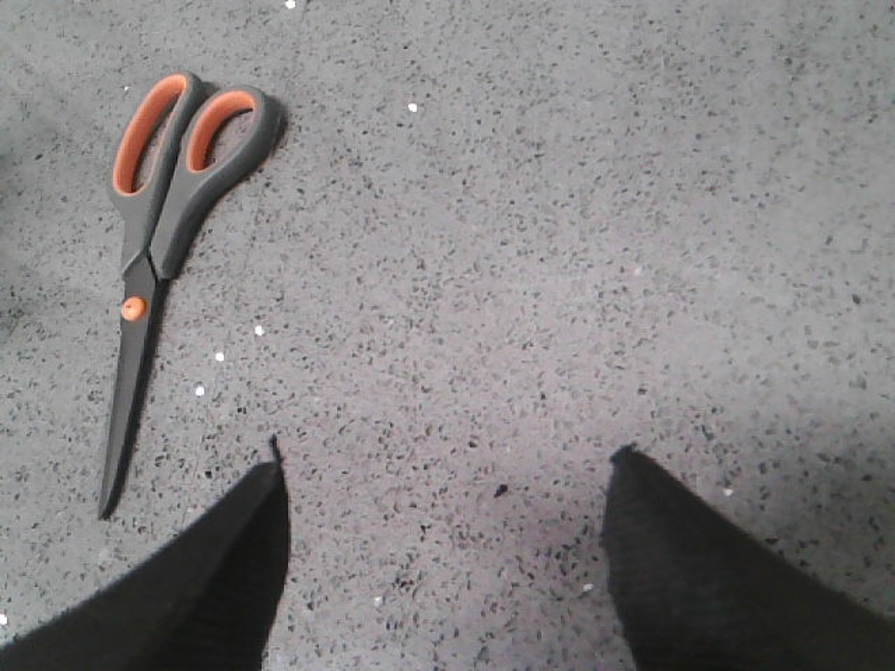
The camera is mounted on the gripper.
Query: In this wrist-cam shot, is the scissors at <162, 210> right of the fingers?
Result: No
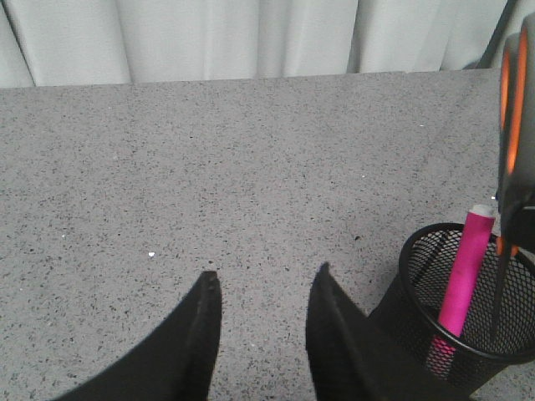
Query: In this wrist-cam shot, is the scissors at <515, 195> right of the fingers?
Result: Yes
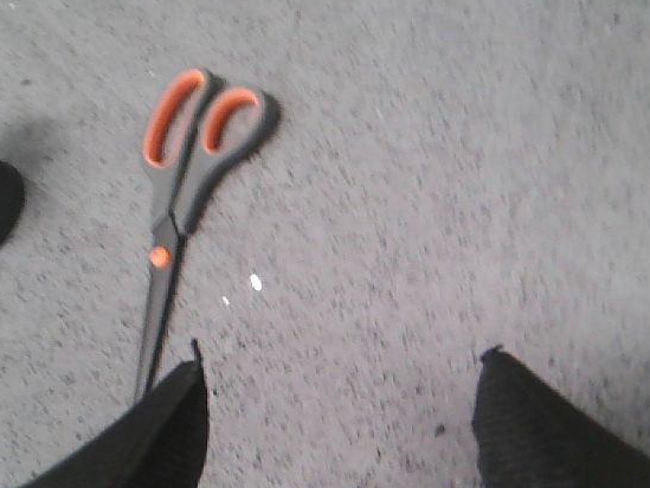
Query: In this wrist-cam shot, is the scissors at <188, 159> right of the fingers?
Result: No
